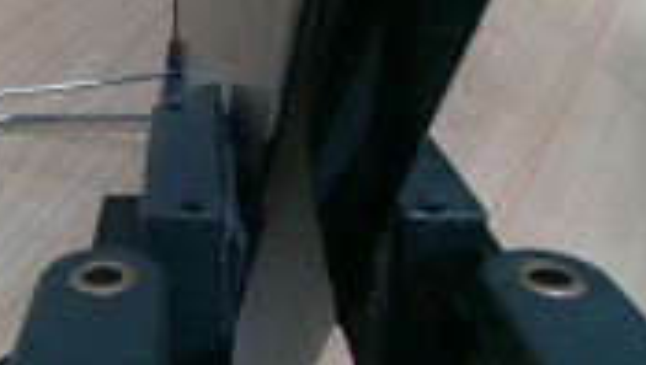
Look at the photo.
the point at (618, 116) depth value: 46.3 centimetres.
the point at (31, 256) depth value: 24.6 centimetres.
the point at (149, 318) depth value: 6.8 centimetres.
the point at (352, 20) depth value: 6.5 centimetres.
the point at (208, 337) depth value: 8.0 centimetres.
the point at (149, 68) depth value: 31.3 centimetres.
